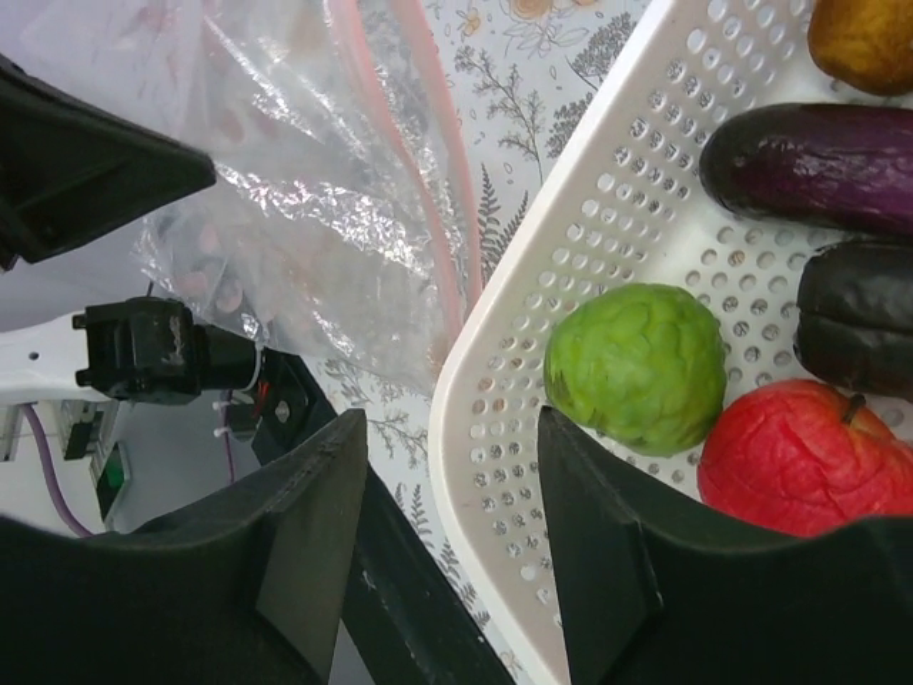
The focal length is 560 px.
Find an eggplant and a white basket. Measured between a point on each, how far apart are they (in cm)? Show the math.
Eggplant: at (819, 164), depth ≈ 19.1 cm
White basket: at (622, 213), depth ≈ 24.2 cm
Difference in the image plane ≈ 5.4 cm
Depth difference = 24.2 - 19.1 = 5.1 cm
Total distance = √(difference in the image plane² + depth difference²) = √(5.4² + 5.1²) = 7.4 cm
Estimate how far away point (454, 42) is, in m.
0.38
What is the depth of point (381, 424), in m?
0.42
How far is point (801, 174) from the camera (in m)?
0.20
